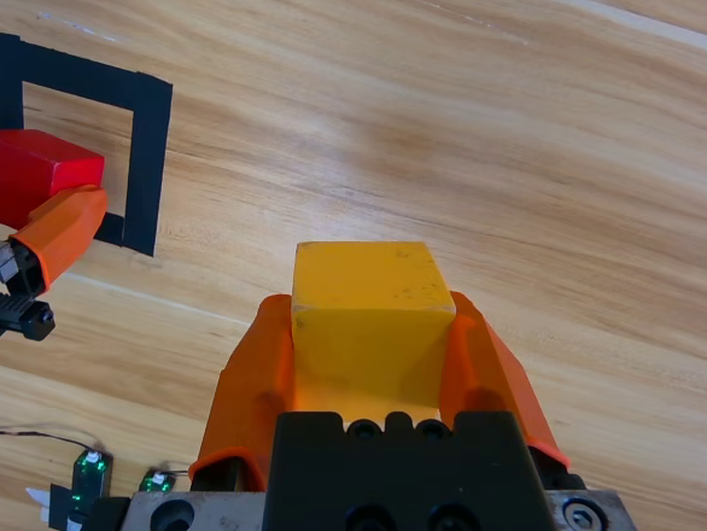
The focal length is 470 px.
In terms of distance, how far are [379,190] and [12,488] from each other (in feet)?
1.284

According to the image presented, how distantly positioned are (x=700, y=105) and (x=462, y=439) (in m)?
0.246

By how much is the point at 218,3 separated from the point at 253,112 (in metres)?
0.053

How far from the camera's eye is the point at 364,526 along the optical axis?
66 millimetres

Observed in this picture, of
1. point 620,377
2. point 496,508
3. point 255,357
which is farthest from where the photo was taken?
point 620,377

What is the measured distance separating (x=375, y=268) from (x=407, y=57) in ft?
0.481

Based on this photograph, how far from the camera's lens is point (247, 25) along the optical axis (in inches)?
9.32

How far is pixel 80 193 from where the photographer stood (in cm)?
23.0

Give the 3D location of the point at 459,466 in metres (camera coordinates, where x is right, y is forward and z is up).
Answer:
(0.016, 0.072, -0.031)

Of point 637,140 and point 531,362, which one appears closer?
point 637,140

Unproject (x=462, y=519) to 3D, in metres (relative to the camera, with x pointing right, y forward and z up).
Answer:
(0.016, 0.066, -0.036)

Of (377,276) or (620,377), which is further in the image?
(620,377)

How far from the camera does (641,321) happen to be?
283 millimetres

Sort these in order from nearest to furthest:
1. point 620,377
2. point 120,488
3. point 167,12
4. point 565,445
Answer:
point 167,12 < point 620,377 < point 565,445 < point 120,488

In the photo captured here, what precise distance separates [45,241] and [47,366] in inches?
6.76

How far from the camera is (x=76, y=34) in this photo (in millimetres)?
243

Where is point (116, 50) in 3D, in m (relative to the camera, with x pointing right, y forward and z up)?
(-0.123, 0.245, 0.112)

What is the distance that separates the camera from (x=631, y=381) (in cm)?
29.9

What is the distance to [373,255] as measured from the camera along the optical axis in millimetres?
141

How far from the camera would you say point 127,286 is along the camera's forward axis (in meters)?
0.298

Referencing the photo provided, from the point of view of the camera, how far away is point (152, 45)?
0.243 meters

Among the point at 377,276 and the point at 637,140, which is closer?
the point at 377,276

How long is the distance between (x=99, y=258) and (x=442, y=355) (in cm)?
24.7
